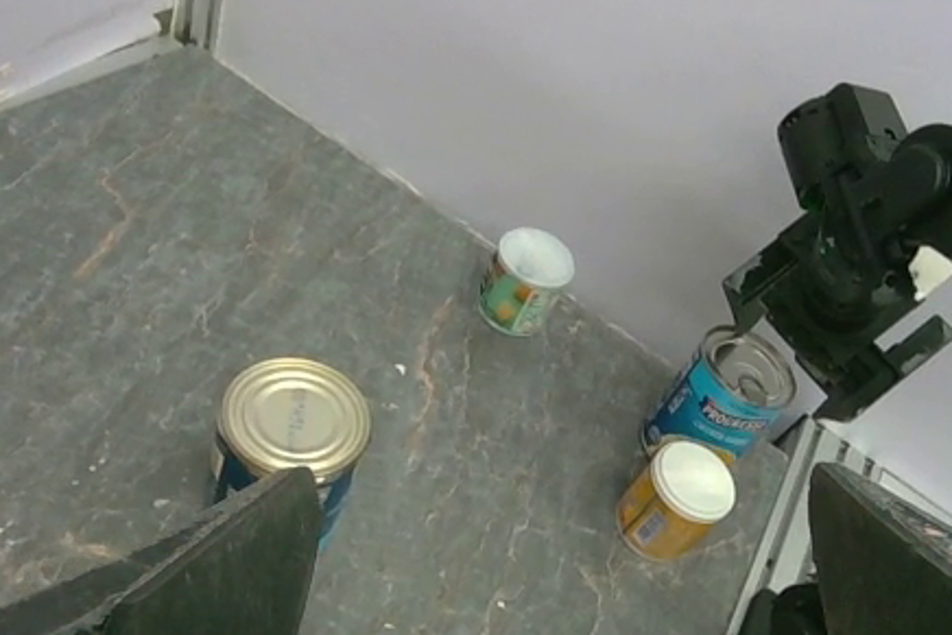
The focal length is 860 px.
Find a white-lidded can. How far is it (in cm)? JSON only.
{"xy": [527, 273], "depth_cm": 70.1}
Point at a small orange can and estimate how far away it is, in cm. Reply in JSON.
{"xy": [682, 492], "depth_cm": 60.7}
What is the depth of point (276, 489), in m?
0.129
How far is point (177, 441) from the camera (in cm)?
55.7
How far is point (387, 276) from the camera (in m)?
0.733
